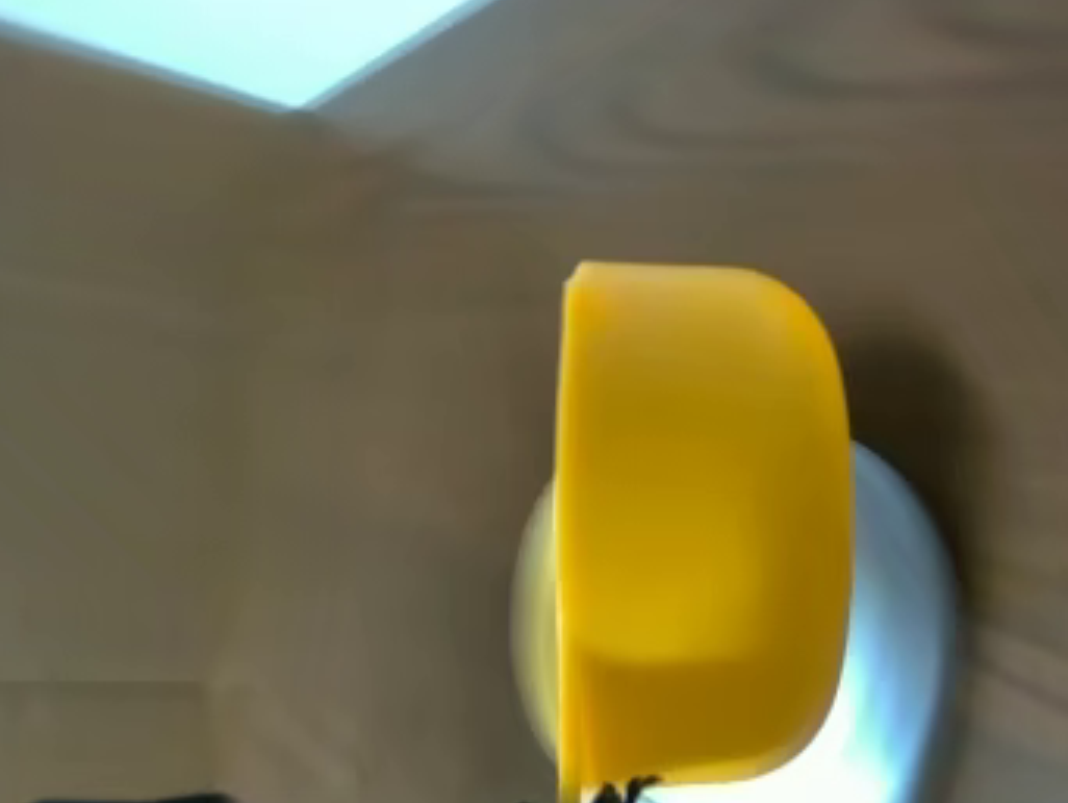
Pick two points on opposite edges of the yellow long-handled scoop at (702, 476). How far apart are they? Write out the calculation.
Physical size ≈ 5.8 cm
Edge pixels: (702, 270), (702, 779)
Apparent size = 779 − 270 = 509 px
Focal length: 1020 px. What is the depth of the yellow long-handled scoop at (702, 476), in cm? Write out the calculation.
Depth = focal length × physical size / apparent size = 1020 × 5.8 / 509 = 11.6 cm
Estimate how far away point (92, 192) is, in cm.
95.2
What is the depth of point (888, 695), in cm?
31.3
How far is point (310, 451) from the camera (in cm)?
89.3
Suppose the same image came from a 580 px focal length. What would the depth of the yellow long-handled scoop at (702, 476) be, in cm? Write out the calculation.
Depth = focal length × physical size / apparent size = 580 × 5.8 / 509 = 6.6 cm
